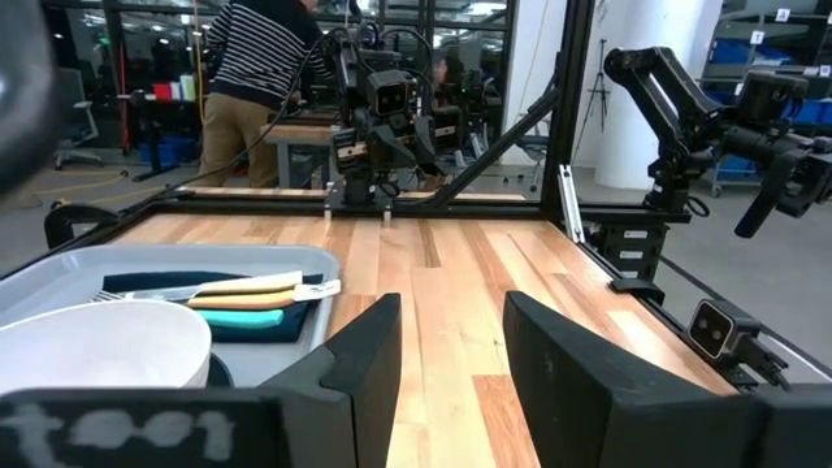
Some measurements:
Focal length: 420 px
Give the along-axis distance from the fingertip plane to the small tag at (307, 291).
around 30.4 cm
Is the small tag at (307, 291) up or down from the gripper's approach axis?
down
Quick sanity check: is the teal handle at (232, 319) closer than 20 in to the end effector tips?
yes
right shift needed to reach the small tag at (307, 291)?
no
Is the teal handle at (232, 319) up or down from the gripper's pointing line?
down
